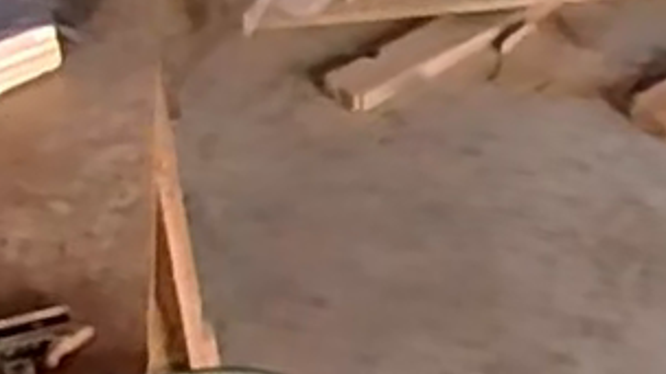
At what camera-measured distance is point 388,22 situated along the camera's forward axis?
2.604m

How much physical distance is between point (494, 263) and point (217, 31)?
678 millimetres

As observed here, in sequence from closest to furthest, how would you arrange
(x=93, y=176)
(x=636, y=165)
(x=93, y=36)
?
(x=93, y=176) → (x=93, y=36) → (x=636, y=165)

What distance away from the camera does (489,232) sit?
225.5cm

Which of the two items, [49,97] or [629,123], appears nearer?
[49,97]

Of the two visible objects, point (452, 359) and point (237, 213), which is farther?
point (237, 213)

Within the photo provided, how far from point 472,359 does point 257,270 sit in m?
0.412

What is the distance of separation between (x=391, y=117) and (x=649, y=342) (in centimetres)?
69.9

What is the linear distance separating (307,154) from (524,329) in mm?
598

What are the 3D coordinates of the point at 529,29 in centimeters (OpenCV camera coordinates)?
(35.9, -28.9, 258.8)

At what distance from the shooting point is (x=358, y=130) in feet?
8.217

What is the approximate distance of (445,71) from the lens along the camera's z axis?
2.560 metres

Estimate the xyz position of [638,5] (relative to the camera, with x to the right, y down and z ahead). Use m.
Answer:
(0.540, -0.321, 2.499)

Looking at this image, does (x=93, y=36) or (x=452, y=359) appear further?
(x=452, y=359)

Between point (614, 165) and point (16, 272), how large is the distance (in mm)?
1399

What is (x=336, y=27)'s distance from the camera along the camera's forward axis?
257.8 centimetres

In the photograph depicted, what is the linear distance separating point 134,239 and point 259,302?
1.029m

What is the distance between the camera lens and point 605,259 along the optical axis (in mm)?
2180

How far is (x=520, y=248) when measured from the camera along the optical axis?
2.214 metres

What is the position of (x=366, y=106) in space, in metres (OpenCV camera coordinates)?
(0.061, -0.147, 2.549)

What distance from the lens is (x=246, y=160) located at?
8.114 ft

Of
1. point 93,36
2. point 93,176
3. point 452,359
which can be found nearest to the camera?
point 93,176

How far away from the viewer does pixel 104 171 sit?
1247 millimetres
